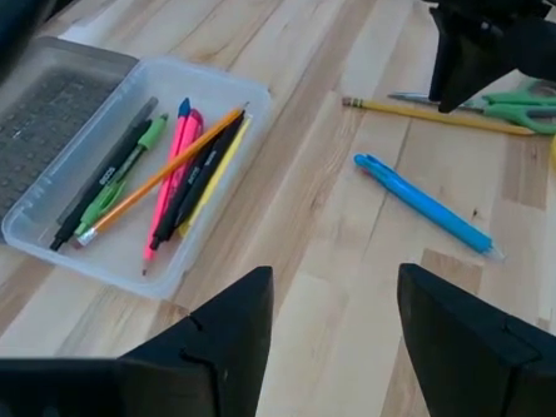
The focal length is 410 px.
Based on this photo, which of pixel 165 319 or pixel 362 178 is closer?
pixel 165 319

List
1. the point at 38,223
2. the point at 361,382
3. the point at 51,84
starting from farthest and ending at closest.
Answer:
the point at 51,84 > the point at 38,223 > the point at 361,382

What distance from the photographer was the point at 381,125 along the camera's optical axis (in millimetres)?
395

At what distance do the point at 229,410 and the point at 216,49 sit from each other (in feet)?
1.507

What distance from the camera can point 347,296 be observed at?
0.984 feet

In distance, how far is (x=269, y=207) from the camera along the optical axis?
0.346 m

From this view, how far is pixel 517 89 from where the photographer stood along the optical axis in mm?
416

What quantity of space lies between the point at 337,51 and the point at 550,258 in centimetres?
30.5

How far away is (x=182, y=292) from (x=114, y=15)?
38.3 centimetres

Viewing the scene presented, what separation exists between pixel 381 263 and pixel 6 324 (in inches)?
10.97

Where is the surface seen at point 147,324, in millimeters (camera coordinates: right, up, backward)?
(-93, -83, -294)

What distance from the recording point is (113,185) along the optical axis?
1.146 feet

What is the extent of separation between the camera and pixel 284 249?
324 millimetres

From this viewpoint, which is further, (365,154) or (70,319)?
(365,154)

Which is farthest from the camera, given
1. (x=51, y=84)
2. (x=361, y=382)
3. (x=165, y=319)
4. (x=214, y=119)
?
(x=51, y=84)

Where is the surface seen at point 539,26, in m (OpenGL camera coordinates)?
(0.171, 0.119, -0.256)

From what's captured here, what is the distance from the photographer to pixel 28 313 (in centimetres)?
30.2

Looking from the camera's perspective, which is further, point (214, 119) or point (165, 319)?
point (214, 119)

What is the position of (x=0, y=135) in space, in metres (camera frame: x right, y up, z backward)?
(-0.260, 0.068, -0.393)

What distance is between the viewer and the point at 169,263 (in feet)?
1.037

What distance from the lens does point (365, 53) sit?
0.460m

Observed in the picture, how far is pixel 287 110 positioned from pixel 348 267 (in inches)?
7.09

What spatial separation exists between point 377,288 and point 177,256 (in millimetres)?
152
